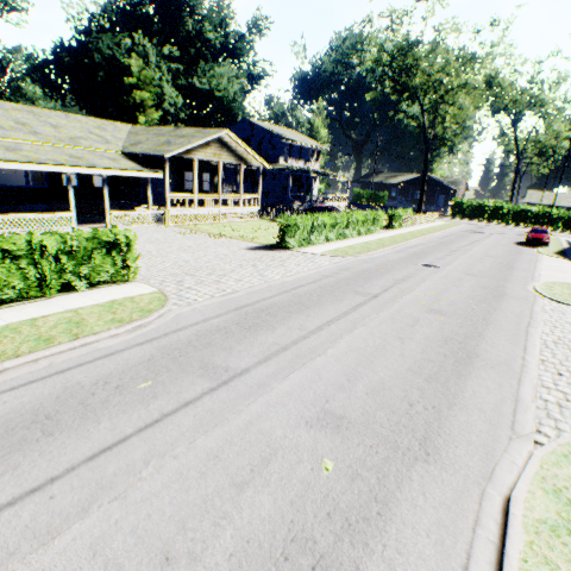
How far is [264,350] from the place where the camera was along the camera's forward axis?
9.19m

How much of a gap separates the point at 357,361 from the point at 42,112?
29951 millimetres

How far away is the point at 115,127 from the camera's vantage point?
32134mm

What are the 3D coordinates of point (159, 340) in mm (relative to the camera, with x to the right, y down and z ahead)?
(-3009, 1367, 9406)

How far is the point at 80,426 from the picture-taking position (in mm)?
6156

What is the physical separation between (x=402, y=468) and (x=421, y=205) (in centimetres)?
4682

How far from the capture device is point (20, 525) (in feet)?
14.5

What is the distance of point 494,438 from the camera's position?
630cm

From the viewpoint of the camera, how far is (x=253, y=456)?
5.65 m

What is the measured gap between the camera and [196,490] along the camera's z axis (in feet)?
16.3

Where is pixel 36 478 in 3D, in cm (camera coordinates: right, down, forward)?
(-325, 255, 509)

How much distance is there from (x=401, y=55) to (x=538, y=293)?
111 ft

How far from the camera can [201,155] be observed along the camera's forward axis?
1117 inches

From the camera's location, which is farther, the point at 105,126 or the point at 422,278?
the point at 105,126

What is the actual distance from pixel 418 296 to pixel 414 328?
3.82 metres

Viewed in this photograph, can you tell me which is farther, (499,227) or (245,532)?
(499,227)

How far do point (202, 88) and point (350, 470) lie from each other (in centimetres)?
6237

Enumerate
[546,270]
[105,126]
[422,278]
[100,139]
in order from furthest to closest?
1. [105,126]
2. [100,139]
3. [546,270]
4. [422,278]

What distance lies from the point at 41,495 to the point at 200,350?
14.6 feet

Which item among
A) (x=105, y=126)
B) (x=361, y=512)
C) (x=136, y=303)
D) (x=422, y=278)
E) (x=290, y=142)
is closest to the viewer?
(x=361, y=512)

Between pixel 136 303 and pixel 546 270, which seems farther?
pixel 546 270

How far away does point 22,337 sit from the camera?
8.89 metres

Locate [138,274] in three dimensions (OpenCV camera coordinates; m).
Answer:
(-5.50, -0.38, 14.93)
